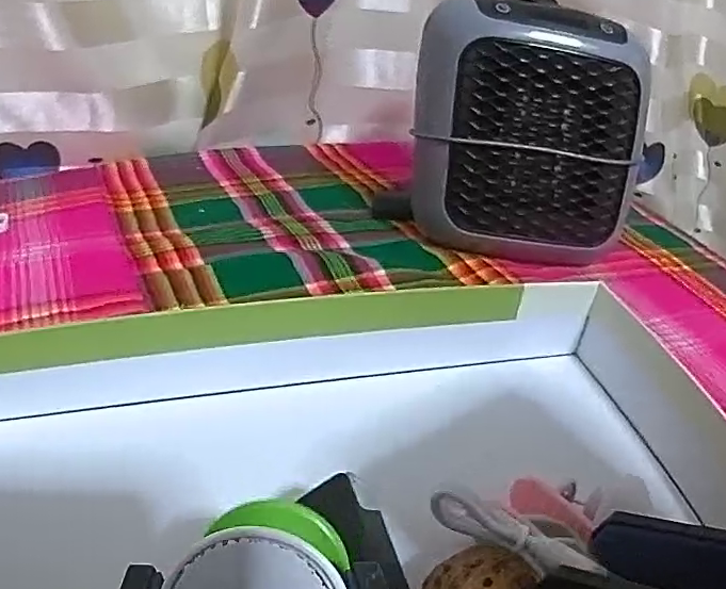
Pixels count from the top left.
[INFO] white box in frame: YES
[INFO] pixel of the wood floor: can't see any wood floor
